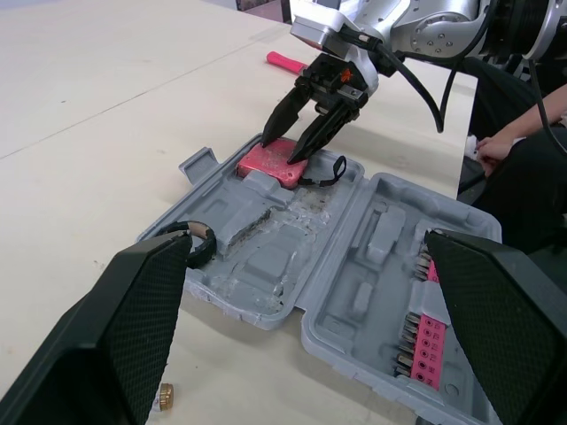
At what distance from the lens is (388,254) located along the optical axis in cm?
27.3

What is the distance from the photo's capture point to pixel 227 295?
238 mm

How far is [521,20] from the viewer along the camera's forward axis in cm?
30.5

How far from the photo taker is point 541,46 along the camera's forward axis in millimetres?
308

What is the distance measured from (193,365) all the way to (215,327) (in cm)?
2.7

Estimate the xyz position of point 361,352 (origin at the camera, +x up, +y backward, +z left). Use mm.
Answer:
(-86, -217, -48)

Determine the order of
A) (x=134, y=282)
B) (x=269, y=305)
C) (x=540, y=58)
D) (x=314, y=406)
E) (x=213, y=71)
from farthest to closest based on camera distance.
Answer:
(x=213, y=71) → (x=540, y=58) → (x=269, y=305) → (x=314, y=406) → (x=134, y=282)

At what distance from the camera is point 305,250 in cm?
27.5

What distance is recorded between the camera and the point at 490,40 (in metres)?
0.323

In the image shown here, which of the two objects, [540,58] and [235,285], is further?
[540,58]

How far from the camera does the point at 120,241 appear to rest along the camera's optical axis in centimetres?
27.2

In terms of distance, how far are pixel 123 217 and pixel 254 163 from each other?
123 millimetres

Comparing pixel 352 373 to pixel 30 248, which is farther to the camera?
pixel 30 248

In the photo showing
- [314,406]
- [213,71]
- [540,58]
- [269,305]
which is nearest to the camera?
[314,406]

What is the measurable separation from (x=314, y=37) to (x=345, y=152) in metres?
0.155

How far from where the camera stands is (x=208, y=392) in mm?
199

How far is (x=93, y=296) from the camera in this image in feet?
0.209

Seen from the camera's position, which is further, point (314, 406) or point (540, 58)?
point (540, 58)

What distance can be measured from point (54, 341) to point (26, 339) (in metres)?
0.201

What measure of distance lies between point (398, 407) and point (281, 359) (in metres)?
0.073

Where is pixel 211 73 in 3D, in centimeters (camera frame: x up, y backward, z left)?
(21.0, -52.0, 10.7)

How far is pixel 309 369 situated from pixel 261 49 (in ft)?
1.882

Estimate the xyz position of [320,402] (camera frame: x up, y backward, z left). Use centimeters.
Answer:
(-10.8, -20.1, -2.1)
